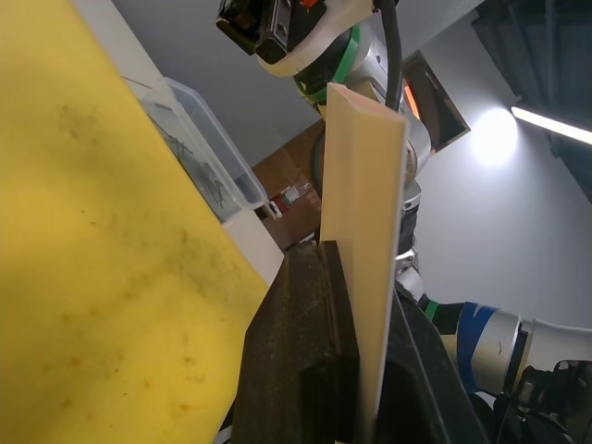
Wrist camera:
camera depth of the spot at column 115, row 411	0.186 metres
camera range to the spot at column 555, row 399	0.255 metres
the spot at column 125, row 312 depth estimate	0.232 metres
